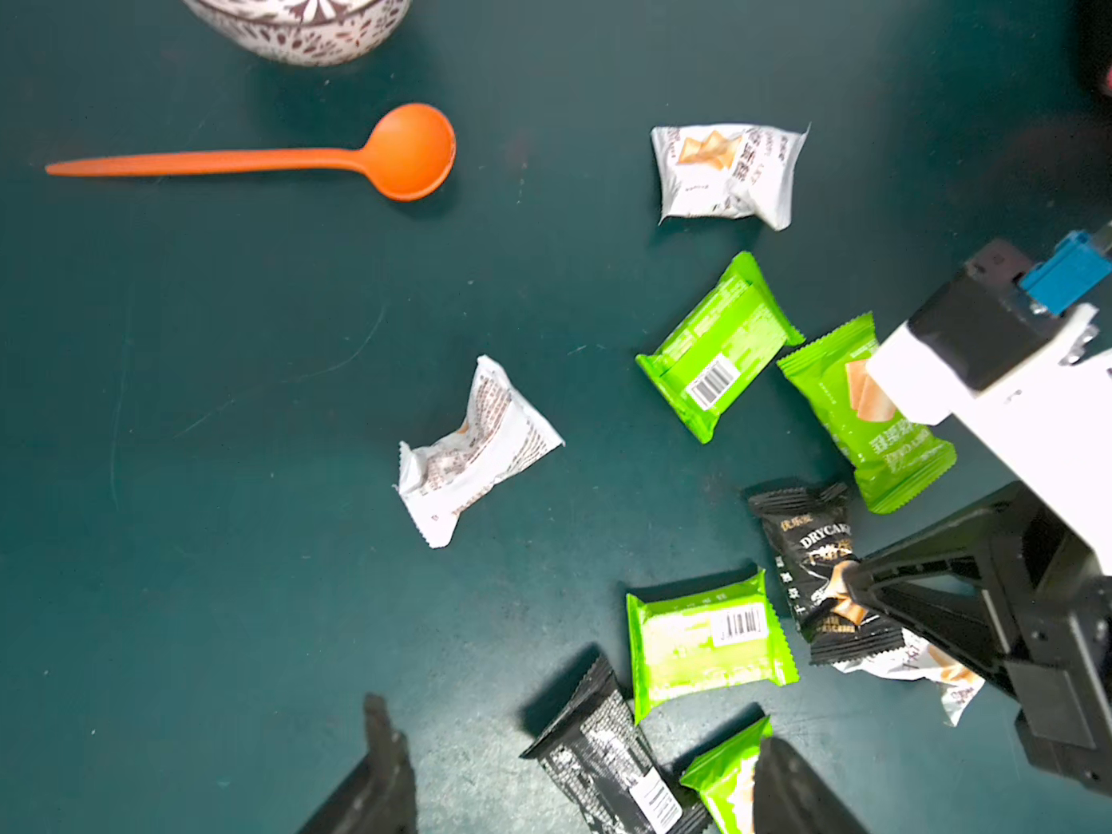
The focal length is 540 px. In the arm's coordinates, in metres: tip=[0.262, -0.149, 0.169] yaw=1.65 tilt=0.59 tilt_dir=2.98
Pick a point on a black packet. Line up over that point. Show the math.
Black packet: pixel (645, 816)
Spot straight below the gripper: (533, 614)
Offset right in the image: about 0.048 m
Offset up in the image: about -0.079 m
Image right, in the arm's axes = (cos(yaw), sin(yaw)) = (cos(1.65), sin(1.65)) = (-0.079, 0.997)
Image up, in the arm's axes = (-sin(yaw), cos(yaw)) = (-0.997, -0.079)
Move = offset right * image right + offset up * image up = 0.048 * (-0.079, 0.997) + (-0.079) * (-0.997, -0.079) = (0.075, 0.054) m
New position = tip + move = (0.262, -0.149) + (0.075, 0.054) = (0.337, -0.095) m
Distance to move = sqrt(0.075^2 + 0.054^2) = 0.092 m
Lined up before the move (within 0.02 m)? 0.092 >= 0.02, so no
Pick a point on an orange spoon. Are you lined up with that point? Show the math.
Orange spoon: pixel (405, 157)
Spot straight below the gripper: (533, 614)
Offset right in the image: about -0.060 m
Offset up in the image: about 0.197 m
Image right, in the arm's axes = (cos(yaw), sin(yaw)) = (cos(1.65), sin(1.65)) = (-0.079, 0.997)
Image up, in the arm's axes = (-sin(yaw), cos(yaw)) = (-0.997, -0.079)
Move = offset right * image right + offset up * image up = -0.060 * (-0.079, 0.997) + 0.197 * (-0.997, -0.079) = (-0.192, -0.075) m
New position = tip + move = (0.262, -0.149) + (-0.192, -0.075) = (0.070, -0.224) m
Distance to move = sqrt((-0.192)^2 + (-0.075)^2) = 0.206 m
Lined up (within 0.02 m)? 0.206 >= 0.02, so no
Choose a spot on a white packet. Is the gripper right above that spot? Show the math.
White packet: pixel (507, 436)
Spot straight below the gripper: (533, 614)
Offset right in the image: about -0.013 m
Offset up in the image: about 0.074 m
Image right, in the arm's axes = (cos(yaw), sin(yaw)) = (cos(1.65), sin(1.65)) = (-0.079, 0.997)
Image up, in the arm's axes = (-sin(yaw), cos(yaw)) = (-0.997, -0.079)
Move = offset right * image right + offset up * image up = -0.013 * (-0.079, 0.997) + 0.074 * (-0.997, -0.079) = (-0.073, -0.019) m
New position = tip + move = (0.262, -0.149) + (-0.073, -0.019) = (0.189, -0.168) m
Distance to move = sqrt((-0.073)^2 + (-0.019)^2) = 0.075 m
Lined up (within 0.02 m)? 0.075 >= 0.02, so no
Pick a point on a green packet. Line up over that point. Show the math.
Green packet: pixel (735, 330)
Spot straight below the gripper: (533, 614)
Offset right in the image: about 0.097 m
Offset up in the image: about 0.128 m
Image right, in the arm's axes = (cos(yaw), sin(yaw)) = (cos(1.65), sin(1.65)) = (-0.079, 0.997)
Image up, in the arm's axes = (-sin(yaw), cos(yaw)) = (-0.997, -0.079)
Move = offset right * image right + offset up * image up = 0.097 * (-0.079, 0.997) + 0.128 * (-0.997, -0.079) = (-0.135, 0.087) m
New position = tip + move = (0.262, -0.149) + (-0.135, 0.087) = (0.127, -0.062) m
Distance to move = sqrt((-0.135)^2 + 0.087^2) = 0.161 m
Lined up before the move (within 0.02 m)? 0.161 >= 0.02, so no
